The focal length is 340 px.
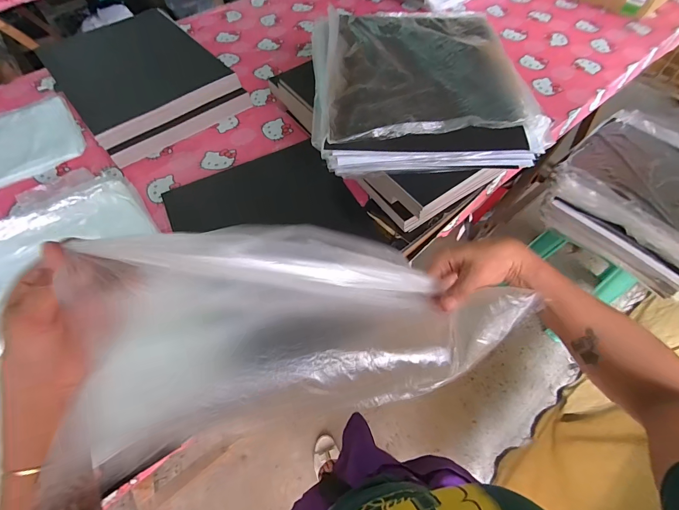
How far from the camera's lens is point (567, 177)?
3.304ft

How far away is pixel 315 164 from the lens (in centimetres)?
69.4

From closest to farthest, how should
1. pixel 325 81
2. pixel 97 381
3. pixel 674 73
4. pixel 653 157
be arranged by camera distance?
pixel 97 381
pixel 325 81
pixel 653 157
pixel 674 73

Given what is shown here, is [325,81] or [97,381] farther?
[325,81]

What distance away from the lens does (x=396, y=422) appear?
1.34 m

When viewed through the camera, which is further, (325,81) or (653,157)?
(653,157)

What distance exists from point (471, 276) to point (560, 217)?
0.89 metres

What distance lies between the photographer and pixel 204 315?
1.160 ft

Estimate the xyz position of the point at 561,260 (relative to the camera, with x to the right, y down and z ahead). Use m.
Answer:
(1.217, 0.031, 1.812)

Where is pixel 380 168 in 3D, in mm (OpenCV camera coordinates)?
(82, -171, 655)

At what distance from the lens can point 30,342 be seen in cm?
25.0

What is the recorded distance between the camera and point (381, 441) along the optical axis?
1.32 metres

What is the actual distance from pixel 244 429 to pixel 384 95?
4.236 feet

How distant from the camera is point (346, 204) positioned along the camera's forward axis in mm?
742

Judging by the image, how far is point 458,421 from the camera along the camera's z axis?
4.543 ft

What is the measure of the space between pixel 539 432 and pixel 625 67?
1223mm

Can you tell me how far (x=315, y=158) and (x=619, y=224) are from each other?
3.081ft

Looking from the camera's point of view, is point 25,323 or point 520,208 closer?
point 25,323

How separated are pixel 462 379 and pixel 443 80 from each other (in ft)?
3.83

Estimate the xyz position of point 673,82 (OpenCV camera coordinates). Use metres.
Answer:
(1.579, -0.813, 1.534)

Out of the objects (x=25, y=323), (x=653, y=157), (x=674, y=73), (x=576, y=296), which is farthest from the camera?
(x=674, y=73)

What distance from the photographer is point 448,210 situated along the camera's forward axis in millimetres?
746

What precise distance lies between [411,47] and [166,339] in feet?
2.66
